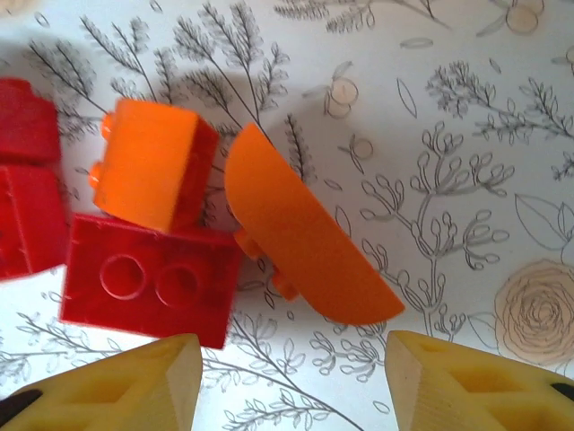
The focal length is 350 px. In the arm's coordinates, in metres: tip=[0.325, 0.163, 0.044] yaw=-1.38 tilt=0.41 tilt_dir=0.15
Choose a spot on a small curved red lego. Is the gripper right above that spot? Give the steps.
Small curved red lego: at (29, 117)
Spot straight below the gripper: (291, 314)
Offset right in the picture ~ -0.078 m
Offset up in the picture ~ 0.065 m
Picture right, in the arm's axes = (cos(yaw), sin(yaw)) = (cos(-1.38), sin(-1.38)) = (0.190, -0.982)
Picture up, in the arm's axes = (-sin(yaw), cos(yaw)) = (0.982, 0.190)
Move = offset right * picture right + offset up * picture up = -0.078 * (0.190, -0.982) + 0.065 * (0.982, 0.190) = (0.049, 0.089) m
Goal = tip + move = (0.325, 0.163) + (0.049, 0.089) = (0.374, 0.252) m
Length of the move = sqrt(0.049**2 + 0.089**2) = 0.102 m
Lined up (within 0.02 m)? 0.102 >= 0.02, so no
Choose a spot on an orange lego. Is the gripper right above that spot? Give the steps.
Orange lego: at (288, 226)
Spot straight below the gripper: (291, 314)
Offset right in the picture ~ -0.001 m
Offset up in the picture ~ 0.032 m
Picture right, in the arm's axes = (cos(yaw), sin(yaw)) = (cos(-1.38), sin(-1.38)) = (0.190, -0.982)
Picture up, in the arm's axes = (-sin(yaw), cos(yaw)) = (0.982, 0.190)
Move = offset right * picture right + offset up * picture up = -0.001 * (0.190, -0.982) + 0.032 * (0.982, 0.190) = (0.031, 0.007) m
Goal = tip + move = (0.325, 0.163) + (0.031, 0.007) = (0.356, 0.170) m
Length of the move = sqrt(0.031**2 + 0.007**2) = 0.032 m
Lined up (within 0.02 m)? 0.032 >= 0.02, so no
